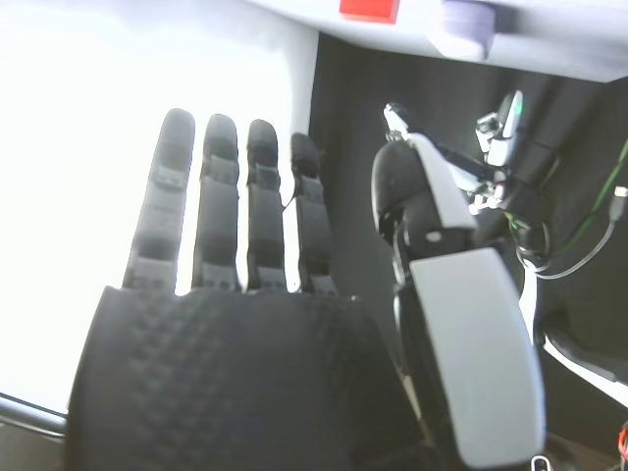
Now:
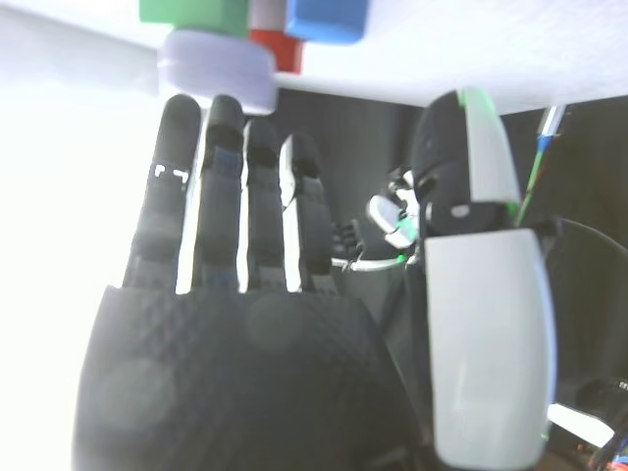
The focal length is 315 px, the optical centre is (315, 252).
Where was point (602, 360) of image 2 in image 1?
out of view
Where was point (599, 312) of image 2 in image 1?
out of view
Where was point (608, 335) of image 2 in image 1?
out of view
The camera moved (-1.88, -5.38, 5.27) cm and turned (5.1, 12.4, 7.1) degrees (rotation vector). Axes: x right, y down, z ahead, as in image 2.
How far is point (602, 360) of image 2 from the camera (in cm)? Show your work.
Same point in image 1: out of view, so can't triangulate
Depth by eye ≈ 79.4 cm
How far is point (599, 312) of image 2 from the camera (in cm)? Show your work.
Same point in image 1: out of view, so can't triangulate
Depth by eye ≈ 77.1 cm
